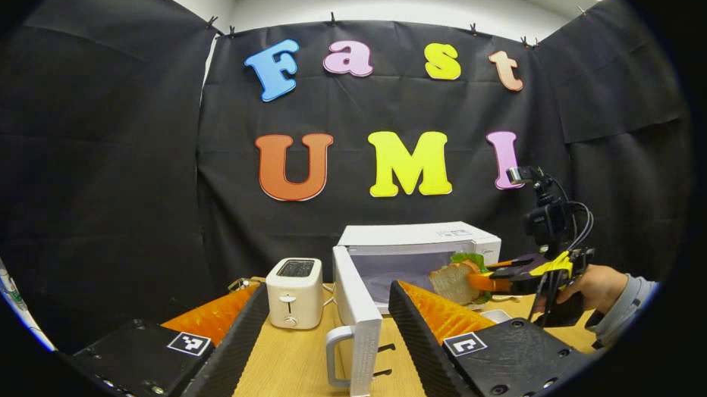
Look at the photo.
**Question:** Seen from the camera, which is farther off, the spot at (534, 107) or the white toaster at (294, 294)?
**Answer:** The spot at (534, 107)

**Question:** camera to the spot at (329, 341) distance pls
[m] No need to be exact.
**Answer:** ~0.25 metres

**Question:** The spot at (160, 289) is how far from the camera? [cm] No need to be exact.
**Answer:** ~60 centimetres

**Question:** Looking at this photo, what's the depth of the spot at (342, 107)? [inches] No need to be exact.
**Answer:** ~38 inches

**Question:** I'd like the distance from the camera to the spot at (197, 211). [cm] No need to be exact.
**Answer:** ~81 centimetres

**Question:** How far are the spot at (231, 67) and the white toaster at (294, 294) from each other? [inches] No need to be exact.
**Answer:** ~45 inches

